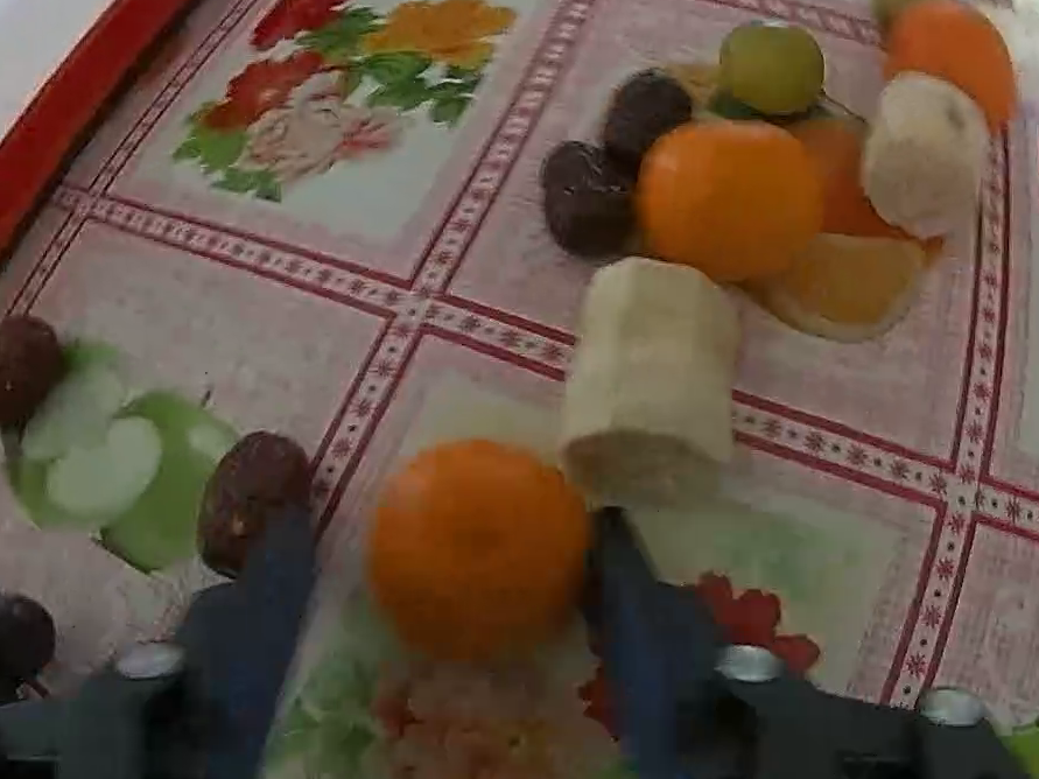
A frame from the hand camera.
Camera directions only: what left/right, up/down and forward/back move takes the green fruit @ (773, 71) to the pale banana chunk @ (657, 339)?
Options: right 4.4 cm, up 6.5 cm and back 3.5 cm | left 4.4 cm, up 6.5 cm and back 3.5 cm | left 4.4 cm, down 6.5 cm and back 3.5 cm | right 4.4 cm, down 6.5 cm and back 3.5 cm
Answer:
left 4.4 cm, down 6.5 cm and back 3.5 cm
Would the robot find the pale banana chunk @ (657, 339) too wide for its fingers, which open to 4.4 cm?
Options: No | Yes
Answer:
No
